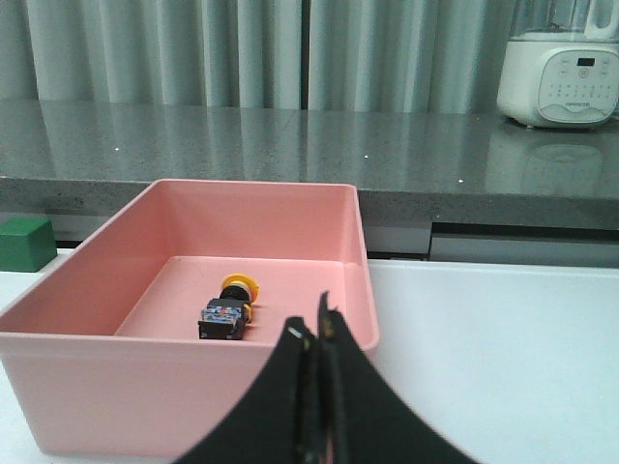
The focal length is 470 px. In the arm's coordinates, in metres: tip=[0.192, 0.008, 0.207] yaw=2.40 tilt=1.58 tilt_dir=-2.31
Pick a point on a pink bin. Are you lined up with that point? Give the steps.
Pink bin: at (112, 372)
Spot straight below the gripper: below the image
Offset right in the image ≈ -0.122 m
Offset up in the image ≈ 0.143 m
Image right, in the arm's axes = (cos(yaw), sin(yaw)) = (cos(2.40), sin(2.40)) = (-0.737, 0.675)
Image up, in the arm's axes = (-sin(yaw), cos(yaw)) = (-0.675, -0.737)
Move = offset right × image right + offset up × image up = -0.122 × (-0.737, 0.675) + 0.143 × (-0.675, -0.737) = (-0.007, -0.188) m
New position = tip + move = (0.192, 0.008) + (-0.007, -0.188) = (0.185, -0.180) m
Distance to move = √((-0.007)² + (-0.188)²) = 0.188 m
Lined up (within 0.02 m)? 0.188 ≥ 0.02, so no
